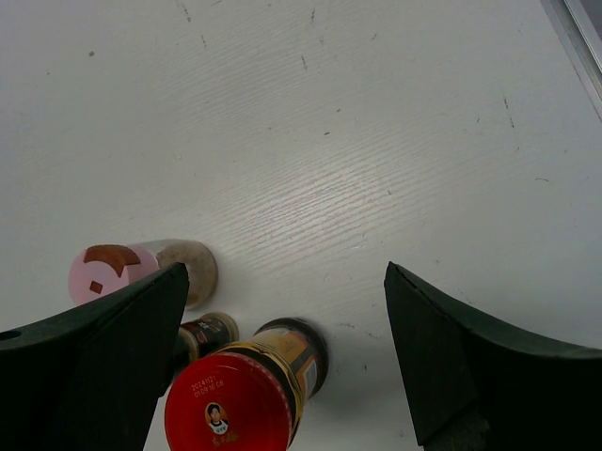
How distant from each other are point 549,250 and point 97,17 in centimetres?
47.4

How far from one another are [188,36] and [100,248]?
0.233 m

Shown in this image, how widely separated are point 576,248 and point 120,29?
1.489 feet

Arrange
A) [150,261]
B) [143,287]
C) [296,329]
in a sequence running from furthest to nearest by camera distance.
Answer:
1. [296,329]
2. [150,261]
3. [143,287]

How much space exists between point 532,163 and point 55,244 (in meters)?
0.441

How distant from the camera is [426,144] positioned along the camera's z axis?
29.5 centimetres

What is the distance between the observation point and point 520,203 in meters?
0.276

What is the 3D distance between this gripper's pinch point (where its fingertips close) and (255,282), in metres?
0.176

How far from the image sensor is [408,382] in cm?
11.8

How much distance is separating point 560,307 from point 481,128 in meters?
0.146

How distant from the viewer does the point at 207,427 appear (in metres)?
0.178

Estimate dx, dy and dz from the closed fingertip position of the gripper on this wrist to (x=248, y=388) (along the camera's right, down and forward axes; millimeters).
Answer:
(-19, 59, 26)

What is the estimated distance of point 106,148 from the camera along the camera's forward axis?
0.365 meters

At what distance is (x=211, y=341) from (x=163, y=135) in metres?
0.201

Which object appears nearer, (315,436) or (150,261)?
(150,261)

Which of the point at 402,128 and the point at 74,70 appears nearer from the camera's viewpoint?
the point at 402,128

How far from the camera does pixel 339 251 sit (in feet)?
1.001

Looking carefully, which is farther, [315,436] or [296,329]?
[315,436]

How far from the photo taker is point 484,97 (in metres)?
0.287

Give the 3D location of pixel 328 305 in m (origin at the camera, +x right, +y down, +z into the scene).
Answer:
(0.023, 0.062, 0.304)

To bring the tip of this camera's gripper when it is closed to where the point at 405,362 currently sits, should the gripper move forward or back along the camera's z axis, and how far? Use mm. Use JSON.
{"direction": "back", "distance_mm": 29}

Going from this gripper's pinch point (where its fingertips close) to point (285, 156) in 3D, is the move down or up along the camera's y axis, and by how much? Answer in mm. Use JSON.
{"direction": "up", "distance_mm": 82}

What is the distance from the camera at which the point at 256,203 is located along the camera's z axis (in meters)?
0.325

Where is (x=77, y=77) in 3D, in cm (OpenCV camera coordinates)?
(-23.3, -16.0, 37.9)

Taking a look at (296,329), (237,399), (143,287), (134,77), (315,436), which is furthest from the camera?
(134,77)

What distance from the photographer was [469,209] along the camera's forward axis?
0.931 ft

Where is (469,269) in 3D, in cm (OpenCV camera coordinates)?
(12.9, 2.9, 28.1)
